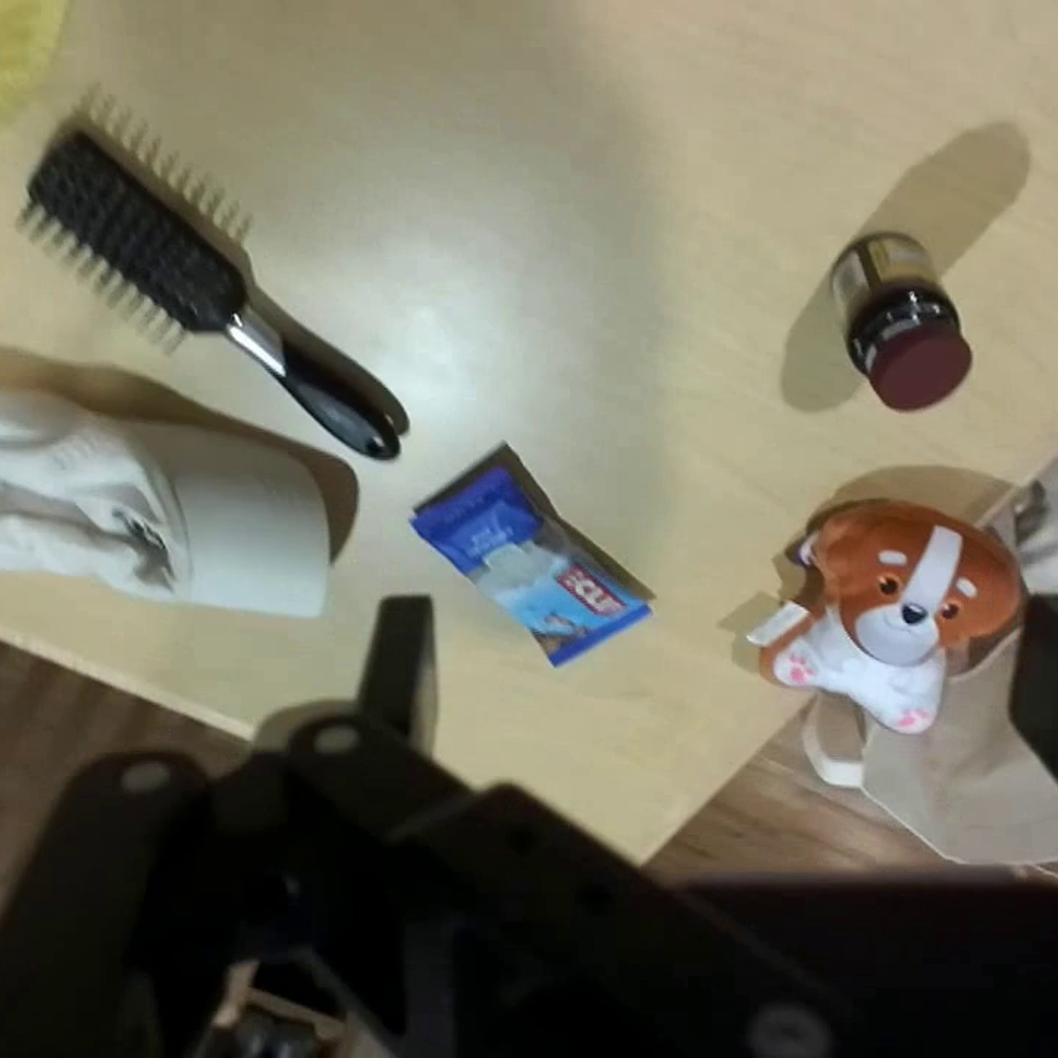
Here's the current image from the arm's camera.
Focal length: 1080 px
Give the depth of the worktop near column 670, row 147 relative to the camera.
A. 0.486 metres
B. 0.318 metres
A.
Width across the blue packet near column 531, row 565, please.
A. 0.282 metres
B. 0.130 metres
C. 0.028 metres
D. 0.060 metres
D.
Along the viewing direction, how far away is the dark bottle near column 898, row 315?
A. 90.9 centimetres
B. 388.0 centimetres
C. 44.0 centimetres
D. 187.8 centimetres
C.
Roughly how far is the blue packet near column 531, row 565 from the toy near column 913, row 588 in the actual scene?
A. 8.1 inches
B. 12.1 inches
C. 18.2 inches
A.
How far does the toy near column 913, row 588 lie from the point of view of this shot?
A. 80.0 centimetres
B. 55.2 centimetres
B.
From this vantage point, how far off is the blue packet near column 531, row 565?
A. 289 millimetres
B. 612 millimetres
B.
